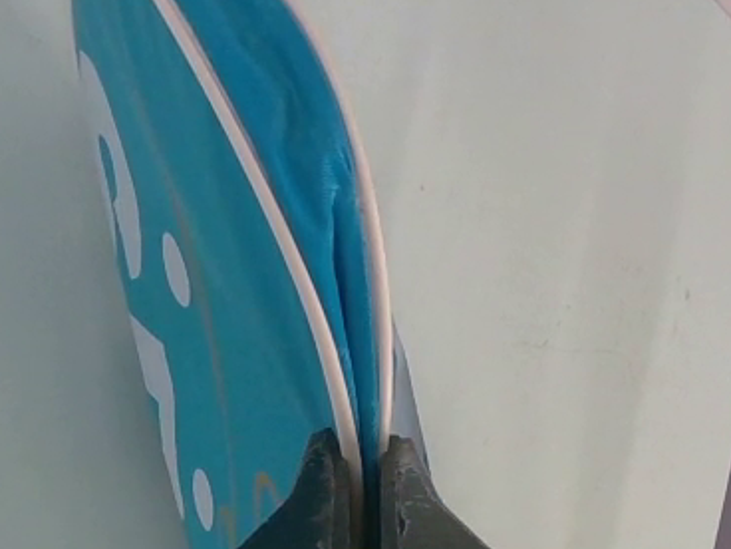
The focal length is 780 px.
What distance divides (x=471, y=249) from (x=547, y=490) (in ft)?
0.655

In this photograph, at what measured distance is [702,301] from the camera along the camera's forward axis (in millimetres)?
678

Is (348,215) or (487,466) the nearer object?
(348,215)

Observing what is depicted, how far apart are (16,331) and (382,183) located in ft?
0.654

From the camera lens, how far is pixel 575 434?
0.566m

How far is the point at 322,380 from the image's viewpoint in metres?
0.127

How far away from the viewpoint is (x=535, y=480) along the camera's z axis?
1.768ft

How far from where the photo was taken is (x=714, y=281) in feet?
2.268

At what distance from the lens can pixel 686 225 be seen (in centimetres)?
64.4

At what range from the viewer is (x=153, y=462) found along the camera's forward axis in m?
0.346

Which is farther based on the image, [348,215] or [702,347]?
[702,347]

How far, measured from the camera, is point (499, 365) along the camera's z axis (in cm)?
49.9

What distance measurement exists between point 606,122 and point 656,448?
289mm

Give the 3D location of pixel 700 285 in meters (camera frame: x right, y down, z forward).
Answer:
(0.293, 0.010, 0.674)

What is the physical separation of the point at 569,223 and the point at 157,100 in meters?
0.410

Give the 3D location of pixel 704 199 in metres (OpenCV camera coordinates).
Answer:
(0.286, -0.062, 0.657)

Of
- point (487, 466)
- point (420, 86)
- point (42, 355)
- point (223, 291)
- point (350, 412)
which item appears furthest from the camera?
point (487, 466)

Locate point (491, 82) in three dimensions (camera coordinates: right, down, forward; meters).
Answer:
(0.075, -0.112, 0.469)

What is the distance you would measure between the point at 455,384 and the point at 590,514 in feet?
0.689

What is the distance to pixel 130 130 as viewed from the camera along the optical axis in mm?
189

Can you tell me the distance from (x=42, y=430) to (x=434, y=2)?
0.963 ft

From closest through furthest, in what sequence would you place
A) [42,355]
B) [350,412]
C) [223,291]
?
[350,412], [223,291], [42,355]

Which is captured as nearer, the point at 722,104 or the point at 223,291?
the point at 223,291
